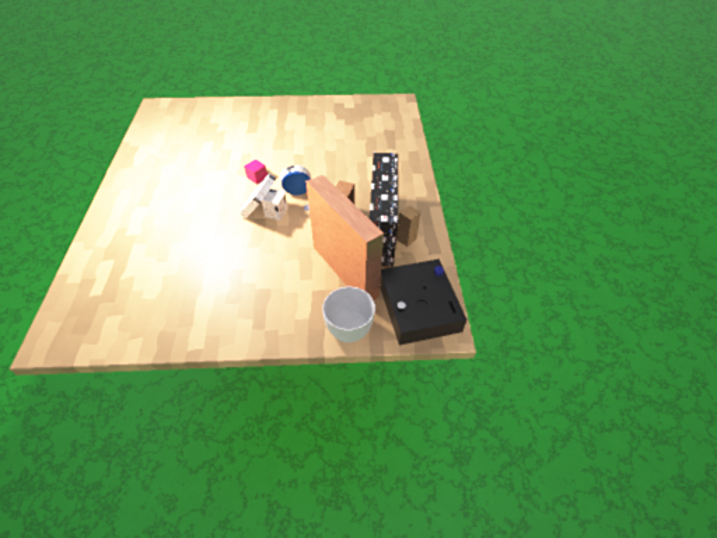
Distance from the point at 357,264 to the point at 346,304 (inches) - 4.4 inches
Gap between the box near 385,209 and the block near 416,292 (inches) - 1.6 inches
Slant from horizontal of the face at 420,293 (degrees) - 1 degree
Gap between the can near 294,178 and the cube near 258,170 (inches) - 2.9 inches
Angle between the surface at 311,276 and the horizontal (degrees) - 0 degrees
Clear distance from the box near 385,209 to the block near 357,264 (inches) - 1.4 inches
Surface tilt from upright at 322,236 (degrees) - 0 degrees
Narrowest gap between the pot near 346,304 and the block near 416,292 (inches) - 1.6 inches
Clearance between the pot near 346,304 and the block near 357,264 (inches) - 0.4 inches
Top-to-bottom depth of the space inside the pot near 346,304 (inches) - 2.8 inches
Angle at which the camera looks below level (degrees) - 51 degrees
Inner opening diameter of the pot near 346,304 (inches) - 4.1 inches
